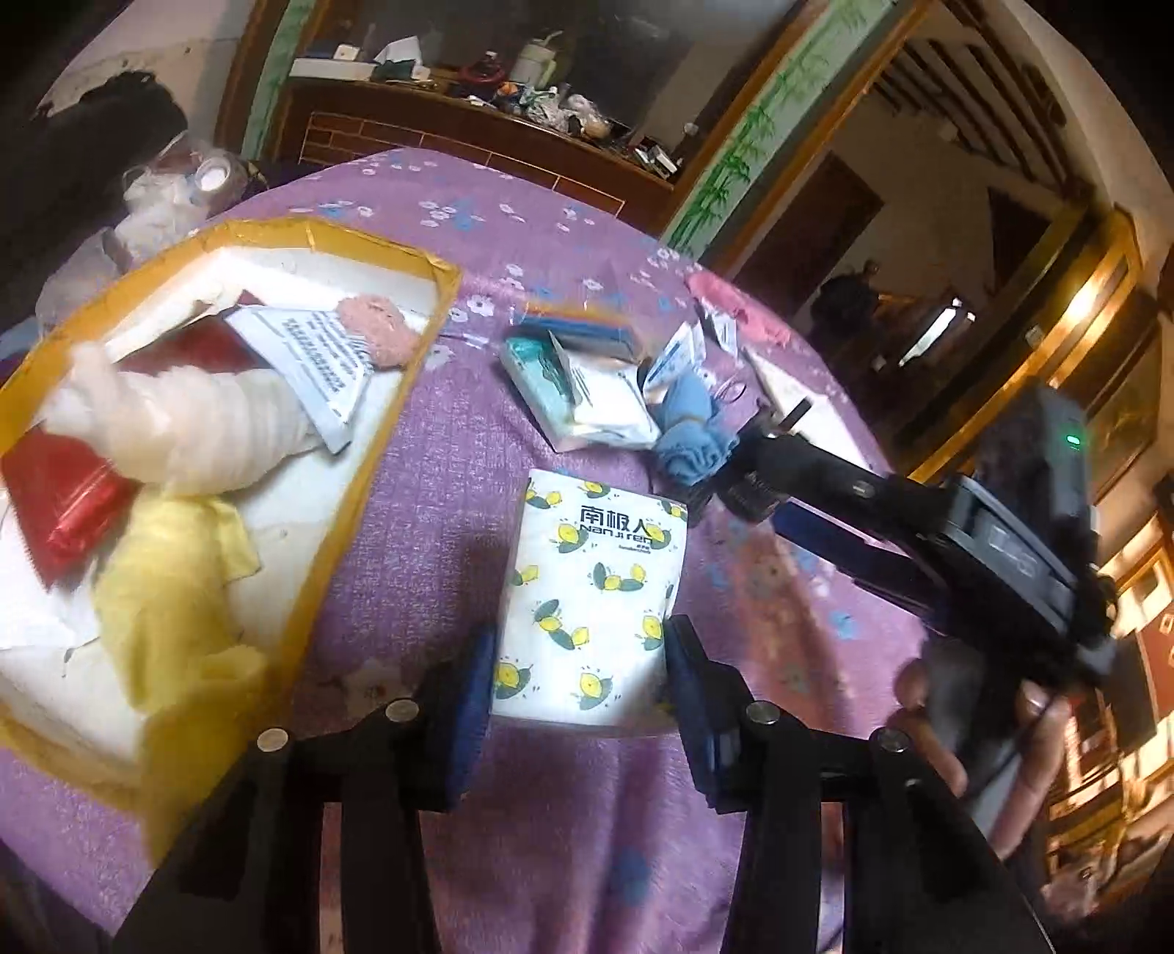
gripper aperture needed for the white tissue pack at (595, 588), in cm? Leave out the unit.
4.4

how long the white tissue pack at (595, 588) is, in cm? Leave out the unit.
6.5

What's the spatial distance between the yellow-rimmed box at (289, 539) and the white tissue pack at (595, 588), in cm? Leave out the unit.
11.8

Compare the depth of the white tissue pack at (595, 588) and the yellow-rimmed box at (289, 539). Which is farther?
yellow-rimmed box

